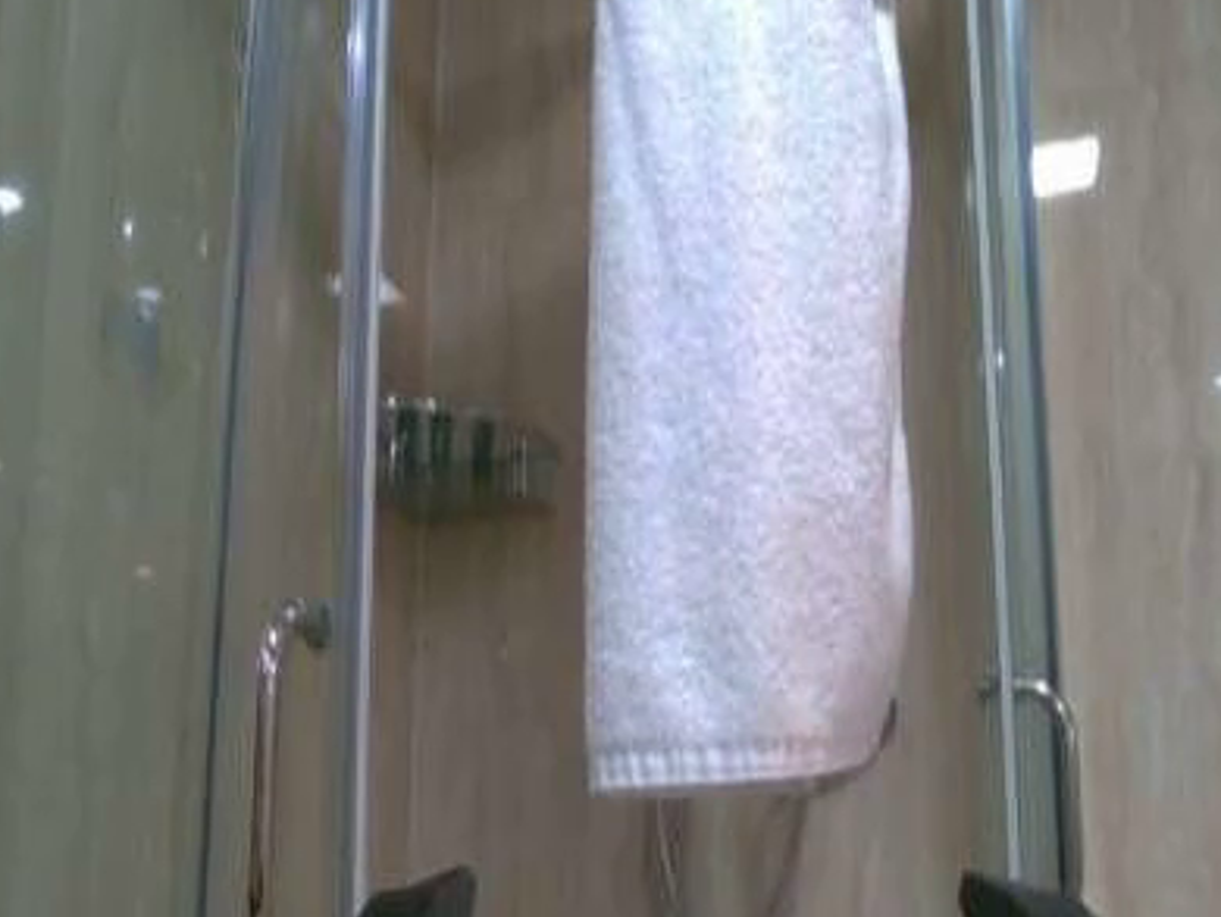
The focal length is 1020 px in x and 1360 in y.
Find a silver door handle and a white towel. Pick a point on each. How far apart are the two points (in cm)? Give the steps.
Silver door handle: at (298, 618), depth: about 54.9 cm
White towel: at (752, 524), depth: about 47.3 cm
Difference across the image: about 24.1 cm
Depth difference = 54.9 - 47.3 = 7.6 cm
Distance = sqrt(difference across the image^2 + depth difference^2) = sqrt(24.1^2 + 7.6^2) = 25.3 cm
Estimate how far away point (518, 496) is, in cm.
141.0
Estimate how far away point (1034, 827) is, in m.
0.776
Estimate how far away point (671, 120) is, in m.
0.509
